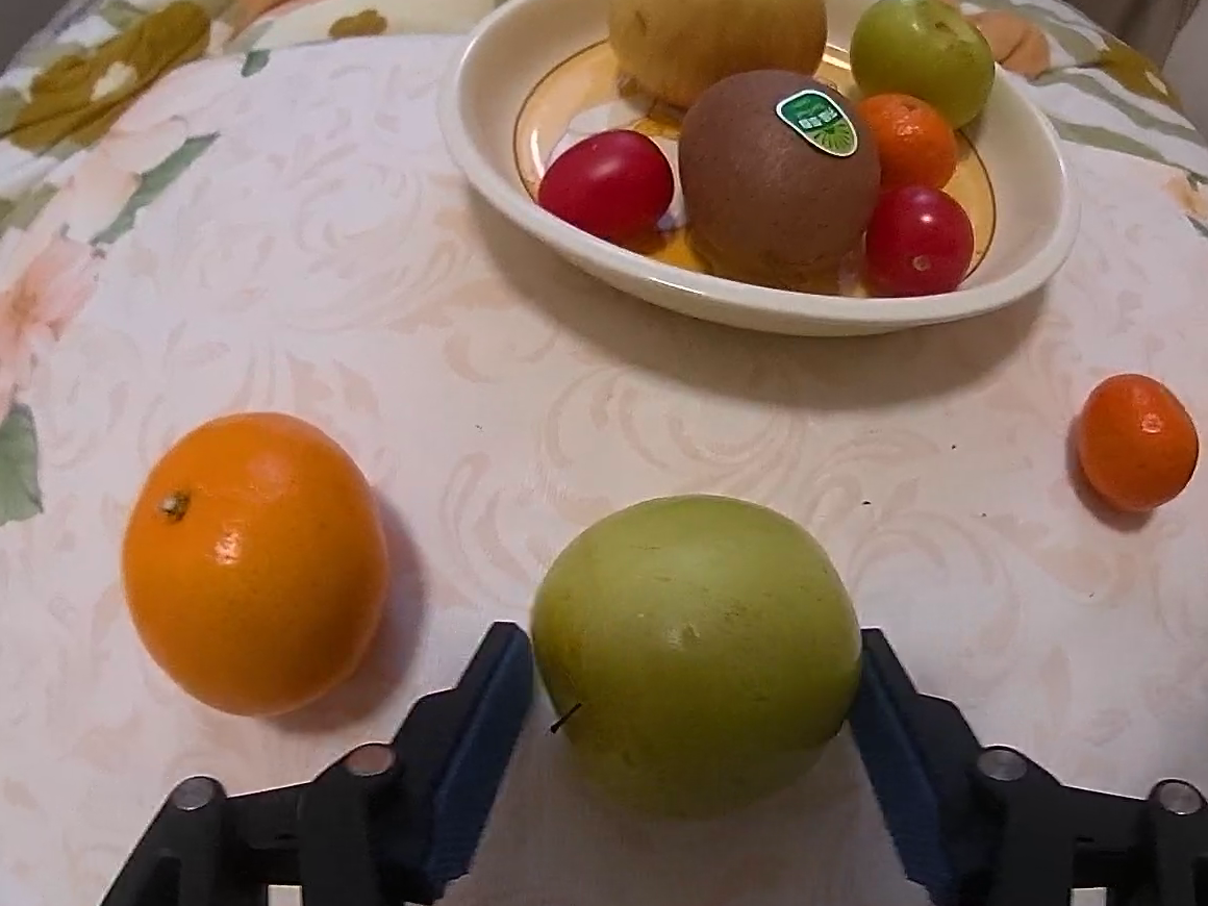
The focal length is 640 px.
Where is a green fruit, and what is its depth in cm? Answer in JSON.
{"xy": [696, 637], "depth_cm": 8.8}
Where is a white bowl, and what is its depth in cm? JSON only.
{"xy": [546, 26], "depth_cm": 18.7}
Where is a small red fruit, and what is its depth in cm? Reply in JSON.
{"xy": [609, 186], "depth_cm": 14.6}
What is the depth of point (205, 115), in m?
0.196
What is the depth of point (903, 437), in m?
0.155
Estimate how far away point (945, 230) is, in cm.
14.4
